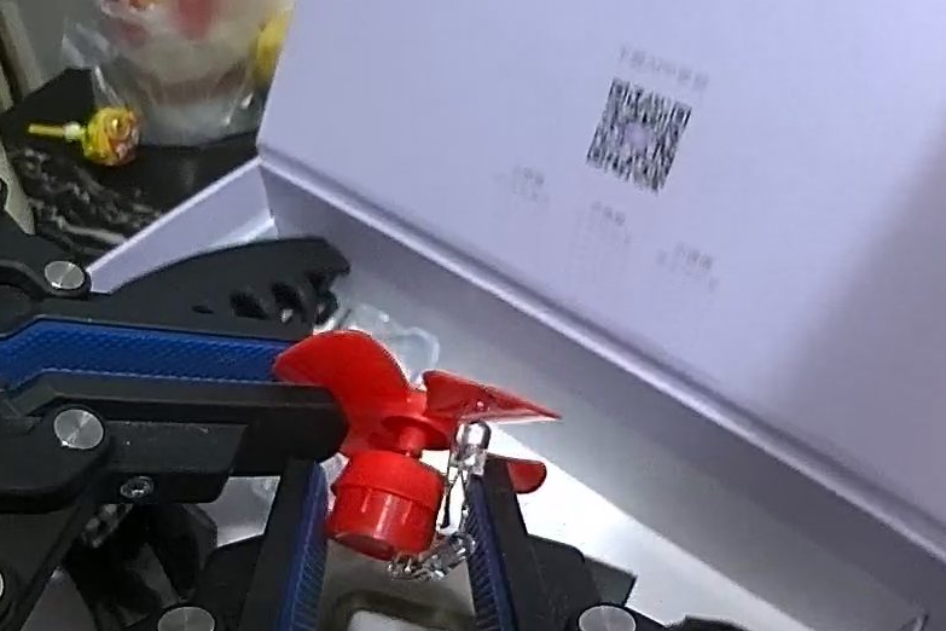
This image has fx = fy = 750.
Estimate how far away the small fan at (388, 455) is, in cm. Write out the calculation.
Real size: about 2.8 cm
Opposite edges: (351, 548), (417, 385)
Apparent size = sqrt((417 - 351)^2 + (548 - 385)^2) = 176 px
Depth = focal length * real size / apparent size = 750 * 2.8 / 176 = 11.9 cm
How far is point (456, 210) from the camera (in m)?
0.177
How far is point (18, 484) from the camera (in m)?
0.079
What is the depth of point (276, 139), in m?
0.214
